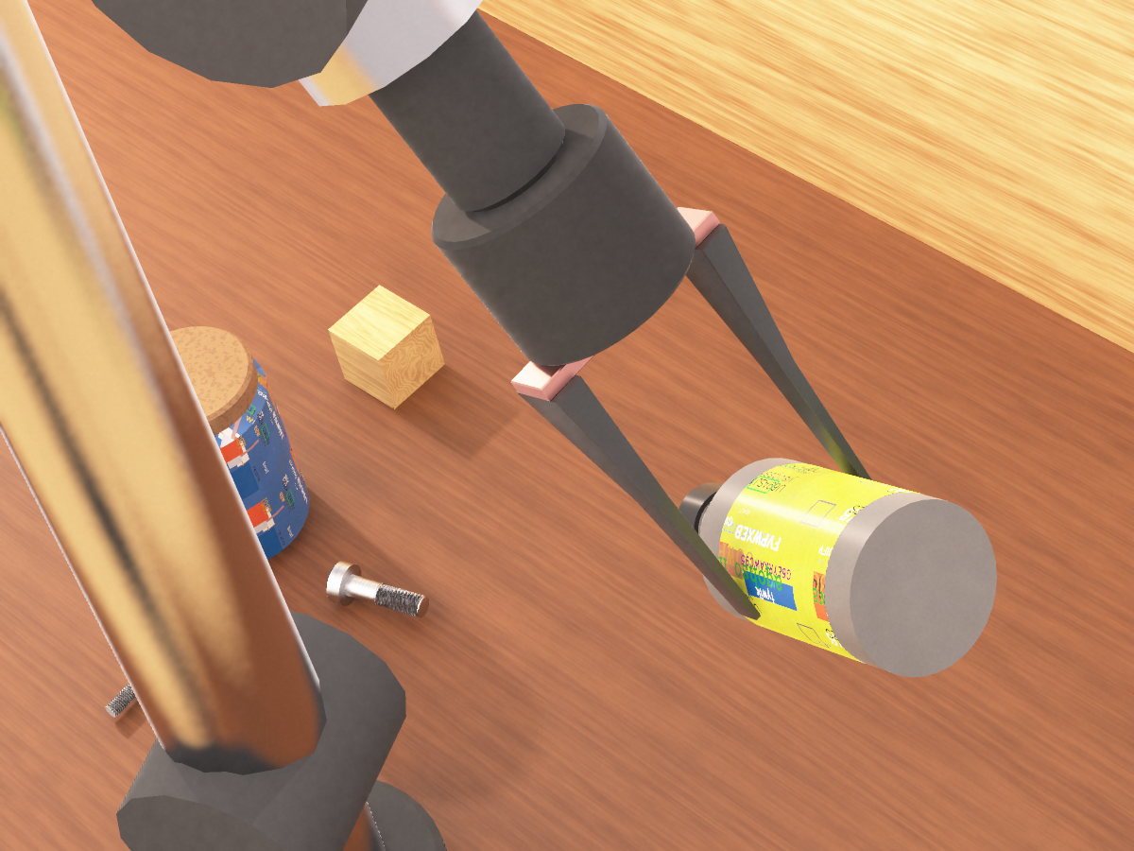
### How much is the distance from the bolt at (370, 591) to the bottle at (850, 563) in metres? Roughly is fine. Just the number.
0.6

### How much is the distance from the spot at (52, 411) to the cube at (386, 346) in metres? Roughly is fine. Just the number.
0.5

### How much is the distance from the spot at (384, 180) to the spot at (412, 564) in metres? Roughly is fine. Just the number.
0.3

### How much is the distance from the spot at (179, 137) to the spot at (1020, 128) in metres? Roughly is fine. Just the number.
0.5

### How much is the distance from the spot at (6, 457) to the spot at (226, 199) in metres? Roughly is fine. Just the number.
0.2

### What's the z-distance of the spot at (412, 564) from the camera in metres? Roughly is fine. Just the number.
1.6

### Need the farther of the cube at (386, 346) and the bottle at (850, 563) from the camera.
cube

